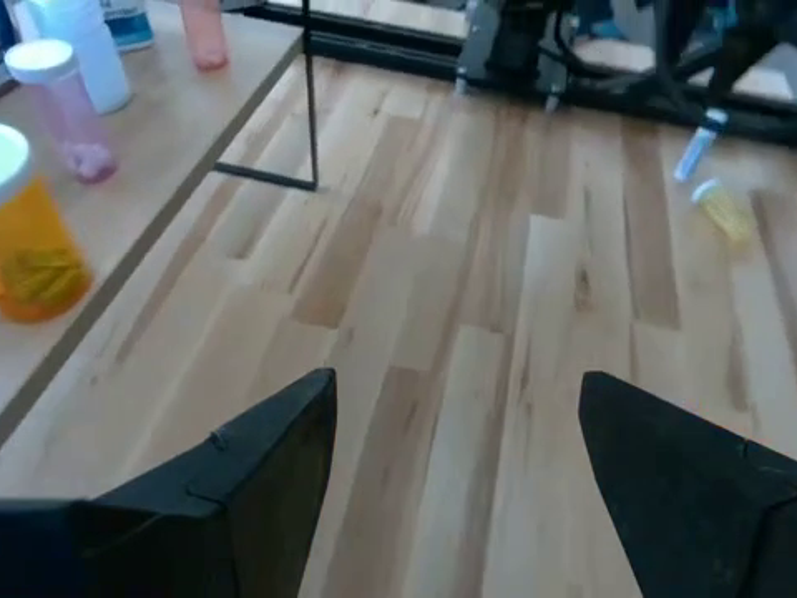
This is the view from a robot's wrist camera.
If air were blown at the white bottle at (87, 34) from the photo's middle outward, which way would the white bottle at (87, 34) be pushed, right or left?
=> left
If I poke the white bottle at (87, 34) on its right side, will it slide toward the centre of the photo?
=> no
Is the pink bottle at (42, 60) neither left of the centre nor in the exact middle of the photo?
=> no
